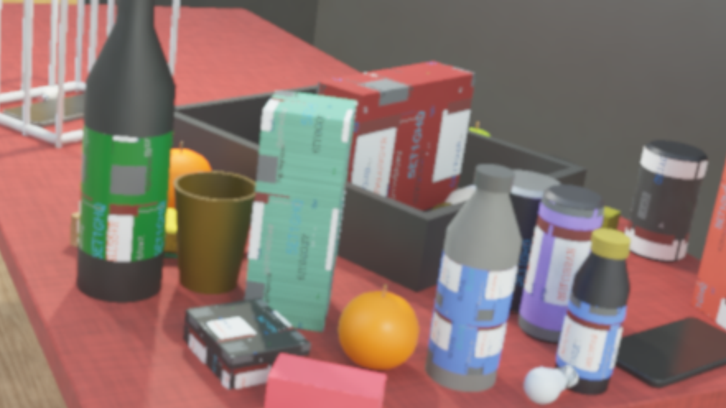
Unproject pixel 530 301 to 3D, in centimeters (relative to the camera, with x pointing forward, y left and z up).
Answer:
(93.1, -14.7, -8.6)

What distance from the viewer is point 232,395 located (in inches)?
30.84

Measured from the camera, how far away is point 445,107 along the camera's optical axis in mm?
1175

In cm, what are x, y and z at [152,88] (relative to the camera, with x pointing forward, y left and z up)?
(84.3, 17.2, 9.4)

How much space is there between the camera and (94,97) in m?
0.84

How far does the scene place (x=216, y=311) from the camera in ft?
2.77

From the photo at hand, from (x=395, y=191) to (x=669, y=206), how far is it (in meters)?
0.29

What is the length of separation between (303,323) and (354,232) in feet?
0.54

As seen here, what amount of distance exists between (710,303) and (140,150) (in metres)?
0.57

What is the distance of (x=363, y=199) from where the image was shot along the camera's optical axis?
1021 mm

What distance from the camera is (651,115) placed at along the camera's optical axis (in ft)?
4.88

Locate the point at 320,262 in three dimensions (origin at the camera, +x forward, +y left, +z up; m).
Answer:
(0.875, 0.036, -0.049)

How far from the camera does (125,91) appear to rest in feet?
2.74

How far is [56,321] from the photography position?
85.3 centimetres

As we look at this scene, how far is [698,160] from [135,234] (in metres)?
0.60

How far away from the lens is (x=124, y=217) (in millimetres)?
871
